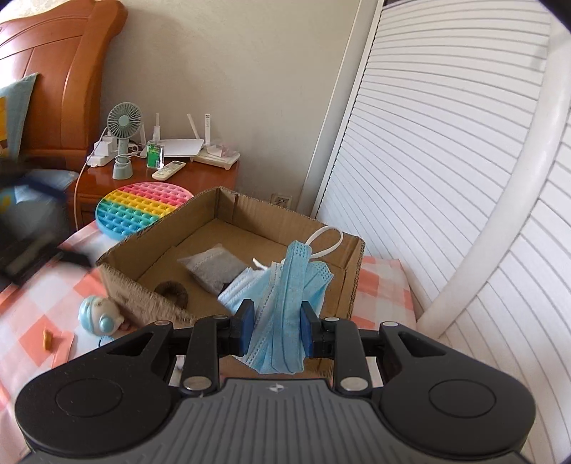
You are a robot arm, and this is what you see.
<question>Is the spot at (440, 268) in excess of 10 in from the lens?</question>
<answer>Yes</answer>
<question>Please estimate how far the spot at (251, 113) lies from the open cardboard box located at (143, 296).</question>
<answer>Estimated: 32.6 in.</answer>
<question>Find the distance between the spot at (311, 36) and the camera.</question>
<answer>Approximately 27.8 in.</answer>
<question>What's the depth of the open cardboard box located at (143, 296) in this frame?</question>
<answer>I'd estimate 8.7 in.</answer>
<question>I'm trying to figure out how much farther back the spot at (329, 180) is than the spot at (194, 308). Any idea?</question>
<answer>26.5 in.</answer>
